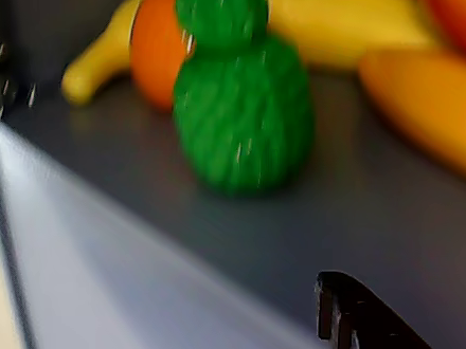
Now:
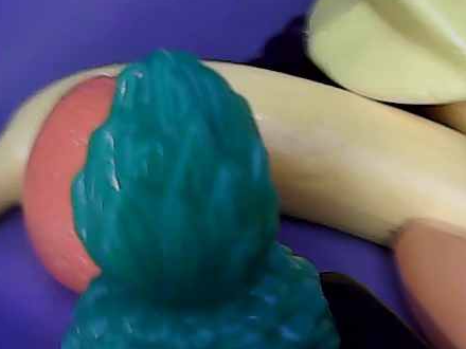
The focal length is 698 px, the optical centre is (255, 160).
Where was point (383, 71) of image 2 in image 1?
out of view
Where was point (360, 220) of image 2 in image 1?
[338, 53]
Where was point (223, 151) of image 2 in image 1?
out of view
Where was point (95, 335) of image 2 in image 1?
[189, 77]
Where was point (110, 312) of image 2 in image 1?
[195, 65]
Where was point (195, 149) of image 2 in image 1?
out of view
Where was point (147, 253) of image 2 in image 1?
[209, 27]
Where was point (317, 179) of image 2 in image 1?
[308, 31]
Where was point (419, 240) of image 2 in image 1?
[370, 55]
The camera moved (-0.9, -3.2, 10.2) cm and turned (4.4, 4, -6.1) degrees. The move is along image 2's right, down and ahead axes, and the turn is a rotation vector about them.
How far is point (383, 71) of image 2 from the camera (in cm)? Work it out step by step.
Same point in image 1: out of view, so can't triangulate
Estimated depth ≈ 17.3 cm
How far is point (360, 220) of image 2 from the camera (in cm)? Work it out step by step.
Same point in image 1: (338, 53)
Lens distortion: small
Without the rotation = (338, 53) rotated by (-4.4, -4, 6.1) degrees = (296, 114)
Parallax in y = 114 − 220 = -106 px
Pixels from centre = 114 − 160 = -46 px
Depth = (focal length × move down − pixels from centre × move ahead) ÷ parallax = (698 × (-3.2) − (-46) × 10.2) ÷ (-106) = (-2233.6 − (-469.2)) ÷ (-106) = -1764.4 ÷ (-106) = 16.6 cm
